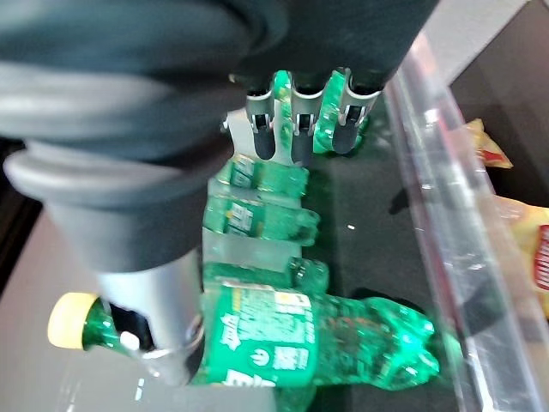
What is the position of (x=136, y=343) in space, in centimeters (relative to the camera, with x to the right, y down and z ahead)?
(-3.5, 3.4, 7.5)

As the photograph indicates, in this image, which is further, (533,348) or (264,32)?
(533,348)

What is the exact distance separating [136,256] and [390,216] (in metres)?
0.247

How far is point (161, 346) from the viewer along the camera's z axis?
0.078m

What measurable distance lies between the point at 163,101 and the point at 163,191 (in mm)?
17

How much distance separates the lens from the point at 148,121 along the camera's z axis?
0.150ft

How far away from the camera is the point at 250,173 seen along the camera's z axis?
1.316 feet

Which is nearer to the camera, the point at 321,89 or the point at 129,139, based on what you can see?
the point at 129,139

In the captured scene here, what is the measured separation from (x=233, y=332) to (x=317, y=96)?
0.122 meters

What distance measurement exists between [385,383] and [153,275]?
0.518ft

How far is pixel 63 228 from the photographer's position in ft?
0.189

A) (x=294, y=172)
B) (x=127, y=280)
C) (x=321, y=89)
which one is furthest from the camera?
(x=294, y=172)

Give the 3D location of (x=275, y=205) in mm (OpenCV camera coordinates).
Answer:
(19, -18, 362)

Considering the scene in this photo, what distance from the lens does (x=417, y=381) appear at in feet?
0.537

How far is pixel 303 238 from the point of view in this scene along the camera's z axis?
34.9cm

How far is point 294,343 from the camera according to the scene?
13.5 centimetres

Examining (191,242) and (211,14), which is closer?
(211,14)

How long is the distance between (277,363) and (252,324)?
0.073ft

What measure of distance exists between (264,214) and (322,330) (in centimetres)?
21.6

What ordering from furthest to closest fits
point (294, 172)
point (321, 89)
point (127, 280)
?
point (294, 172) → point (321, 89) → point (127, 280)

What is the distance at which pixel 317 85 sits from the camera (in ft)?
0.417

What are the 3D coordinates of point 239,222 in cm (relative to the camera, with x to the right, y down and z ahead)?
(-2.8, 0.5, 34.2)

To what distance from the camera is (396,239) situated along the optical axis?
0.246 meters
